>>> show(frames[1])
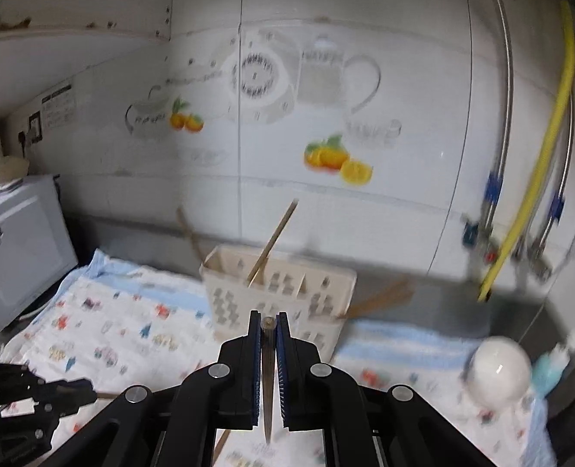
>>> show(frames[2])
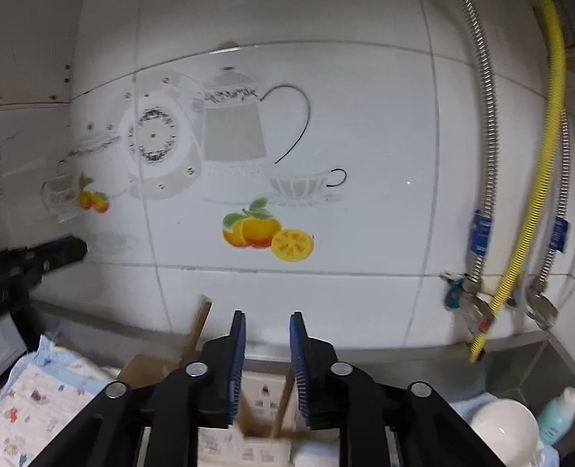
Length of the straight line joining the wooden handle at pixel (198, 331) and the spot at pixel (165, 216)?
Around 5.5 in.
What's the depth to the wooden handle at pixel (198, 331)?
Looks like 9.4 in.
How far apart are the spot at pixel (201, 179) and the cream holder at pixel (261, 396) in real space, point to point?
9.7 in or so.
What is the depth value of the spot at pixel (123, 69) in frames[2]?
Estimated at 9.2 in.
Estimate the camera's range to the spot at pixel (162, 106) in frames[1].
It's about 14.9 in away.
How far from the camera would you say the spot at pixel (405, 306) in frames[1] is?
Its depth is about 16.6 in.
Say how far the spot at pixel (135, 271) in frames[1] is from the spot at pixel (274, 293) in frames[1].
~14.2 in
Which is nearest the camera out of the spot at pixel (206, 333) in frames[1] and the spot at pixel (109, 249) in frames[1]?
The spot at pixel (206, 333) in frames[1], it seems.
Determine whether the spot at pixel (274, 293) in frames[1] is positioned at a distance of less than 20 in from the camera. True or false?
True.
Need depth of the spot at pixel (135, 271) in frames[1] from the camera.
Somewhere near 19.5 in.
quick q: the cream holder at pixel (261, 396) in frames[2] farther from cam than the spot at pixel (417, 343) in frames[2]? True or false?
False.
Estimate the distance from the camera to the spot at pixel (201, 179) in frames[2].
I'd estimate 10.7 in.
